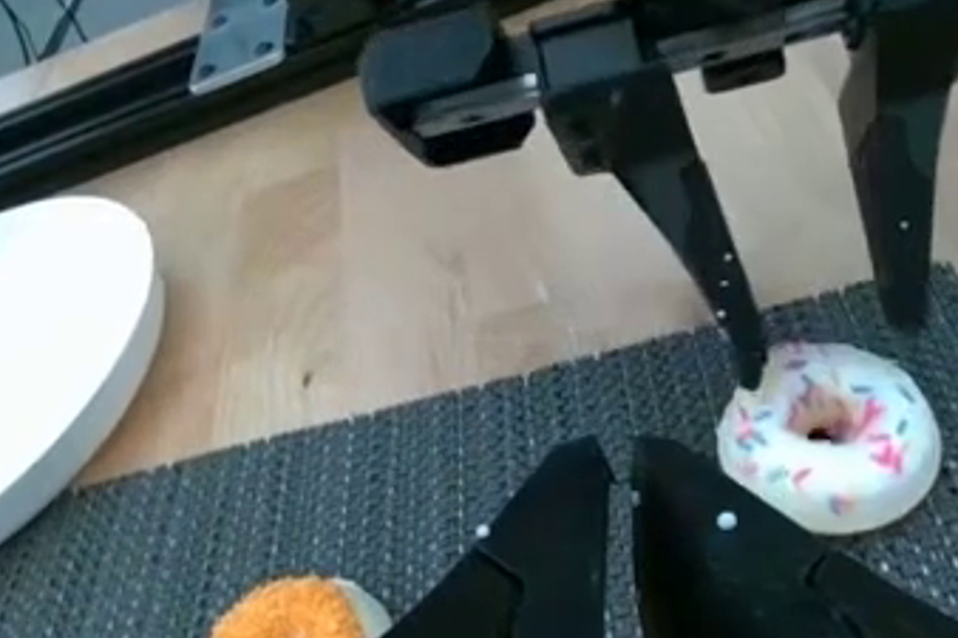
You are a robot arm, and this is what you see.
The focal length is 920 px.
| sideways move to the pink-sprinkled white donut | right: 2.5 inches |
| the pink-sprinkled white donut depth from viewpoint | 8.5 inches |
